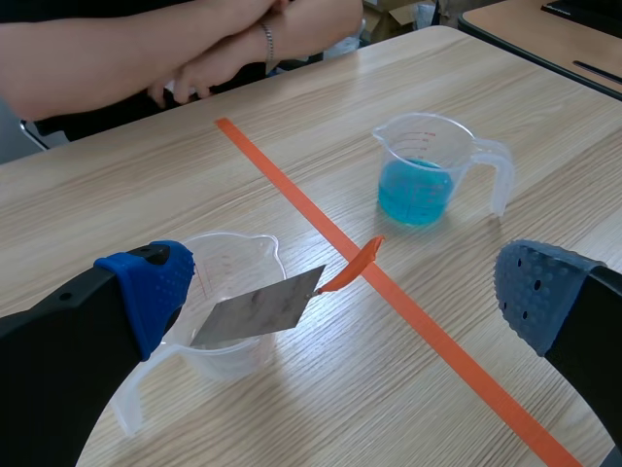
sensor-to-spot at pixel x=534, y=161 distance: 48.7 cm
distance the spot at pixel x=53, y=247 to the spot at pixel x=226, y=115: 27.6 cm
distance from camera to the spot at pixel x=492, y=236: 40.3 cm
d(the spot at pixel x=93, y=182, the spot at pixel x=534, y=161): 54.1 cm
the spot at pixel x=53, y=247 vs the spot at pixel x=93, y=182 farther: the spot at pixel x=93, y=182
closest between the spot at pixel x=226, y=115 and the spot at pixel x=576, y=353: the spot at pixel x=576, y=353
